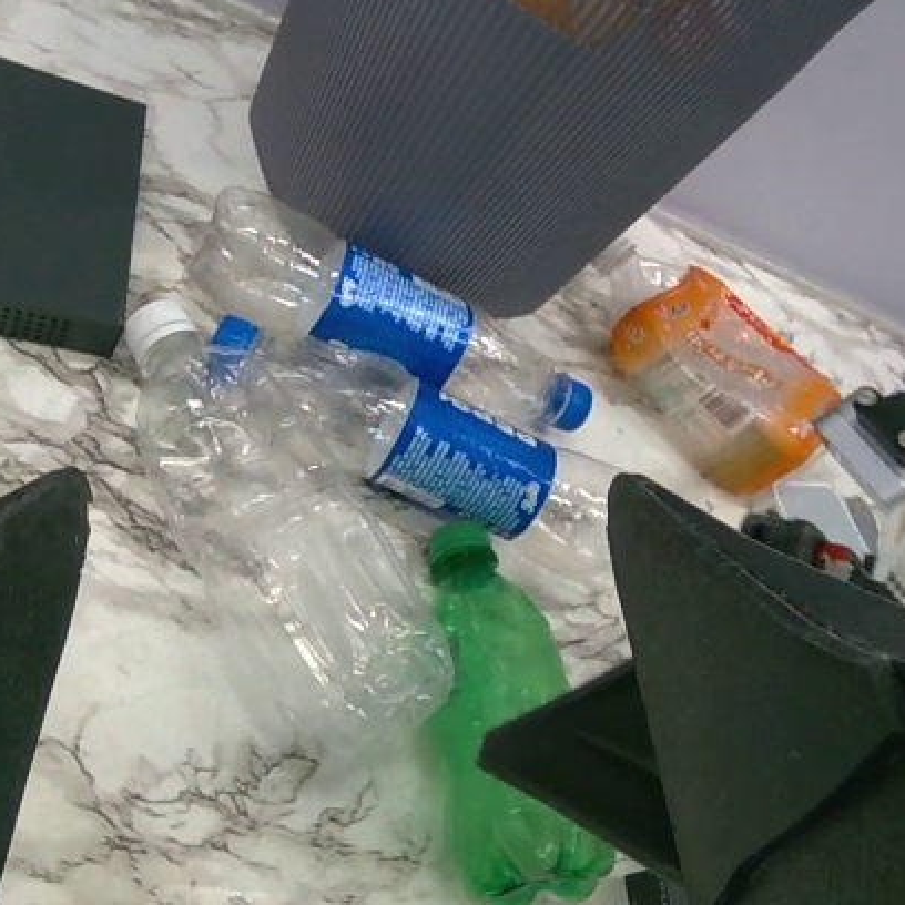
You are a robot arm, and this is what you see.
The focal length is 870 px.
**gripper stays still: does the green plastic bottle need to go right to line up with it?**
No

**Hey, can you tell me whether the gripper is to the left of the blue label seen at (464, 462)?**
Yes

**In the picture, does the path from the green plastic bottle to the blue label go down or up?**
up

